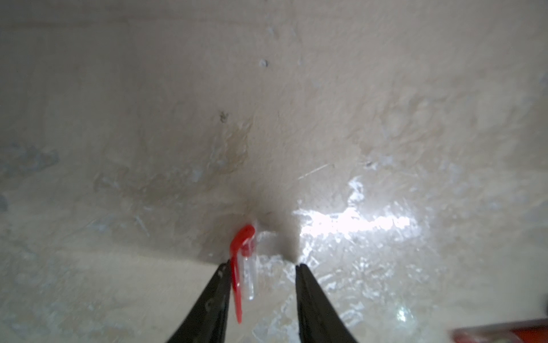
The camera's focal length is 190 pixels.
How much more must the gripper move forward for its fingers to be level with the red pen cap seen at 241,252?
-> 0.6 centimeters
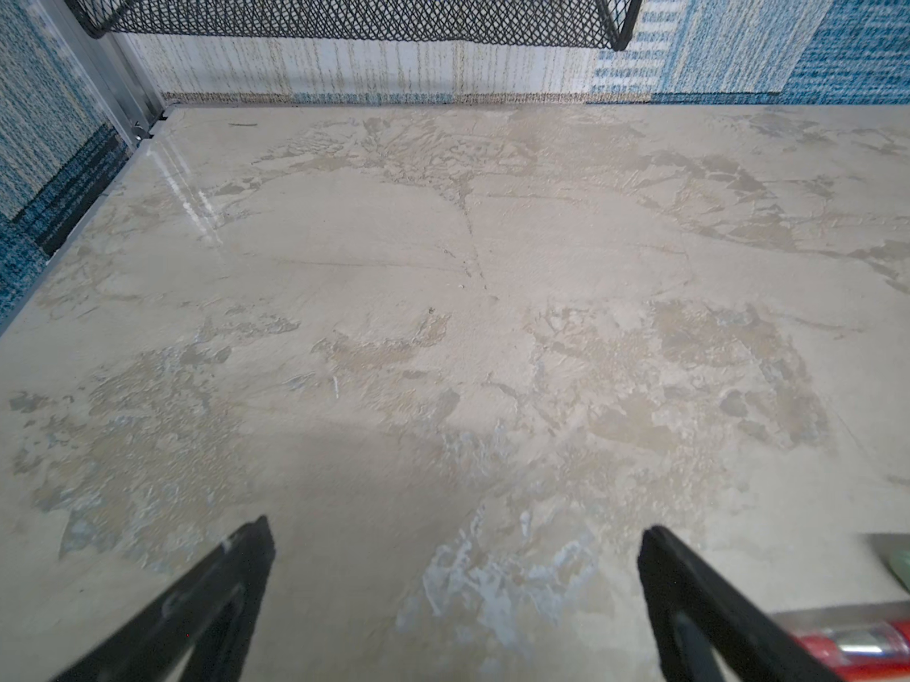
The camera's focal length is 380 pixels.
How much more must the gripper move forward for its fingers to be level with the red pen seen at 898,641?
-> 0.9 centimeters
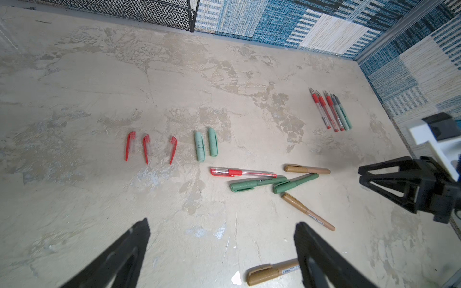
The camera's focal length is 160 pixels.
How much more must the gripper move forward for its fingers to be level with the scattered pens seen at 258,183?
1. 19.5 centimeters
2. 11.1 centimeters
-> 1.
